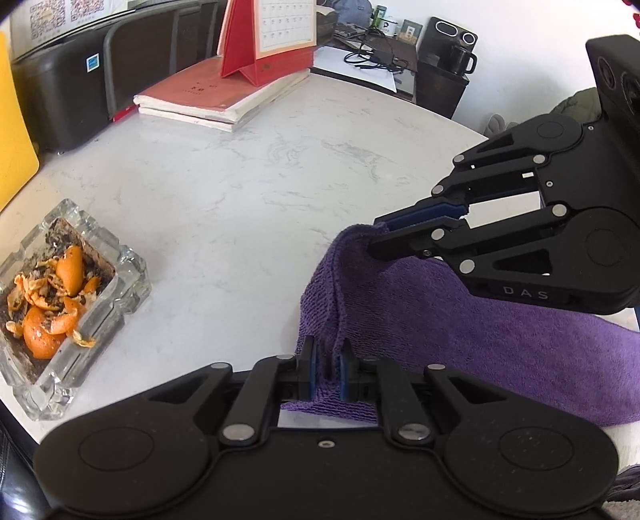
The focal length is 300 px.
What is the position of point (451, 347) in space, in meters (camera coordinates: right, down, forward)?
(0.098, 0.057, 0.216)

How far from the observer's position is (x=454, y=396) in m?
0.072

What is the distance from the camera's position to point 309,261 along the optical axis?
0.242m

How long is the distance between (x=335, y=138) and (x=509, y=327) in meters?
0.303

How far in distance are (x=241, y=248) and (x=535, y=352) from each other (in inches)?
11.21

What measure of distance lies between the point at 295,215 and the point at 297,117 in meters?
0.203

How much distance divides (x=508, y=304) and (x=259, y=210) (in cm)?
25.5

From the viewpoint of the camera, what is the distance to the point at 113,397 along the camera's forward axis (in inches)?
5.82

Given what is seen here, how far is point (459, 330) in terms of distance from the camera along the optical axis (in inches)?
8.89

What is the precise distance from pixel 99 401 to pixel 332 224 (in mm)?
241

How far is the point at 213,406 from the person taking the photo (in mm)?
73

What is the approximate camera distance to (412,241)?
15.6 centimetres

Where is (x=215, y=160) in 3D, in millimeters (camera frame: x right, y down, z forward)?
(-124, -126, 294)

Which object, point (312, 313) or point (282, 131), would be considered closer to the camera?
point (312, 313)

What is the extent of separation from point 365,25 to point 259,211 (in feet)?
5.316

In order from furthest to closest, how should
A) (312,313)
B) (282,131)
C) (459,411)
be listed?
(282,131) > (312,313) > (459,411)

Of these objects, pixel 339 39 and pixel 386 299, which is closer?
pixel 386 299

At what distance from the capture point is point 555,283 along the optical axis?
86 mm

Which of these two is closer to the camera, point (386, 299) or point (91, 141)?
point (386, 299)

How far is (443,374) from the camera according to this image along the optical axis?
88 millimetres

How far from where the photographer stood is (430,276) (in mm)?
251

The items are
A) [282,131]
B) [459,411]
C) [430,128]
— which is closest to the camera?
[459,411]

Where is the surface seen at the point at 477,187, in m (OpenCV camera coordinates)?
(0.082, -0.048, 0.143)
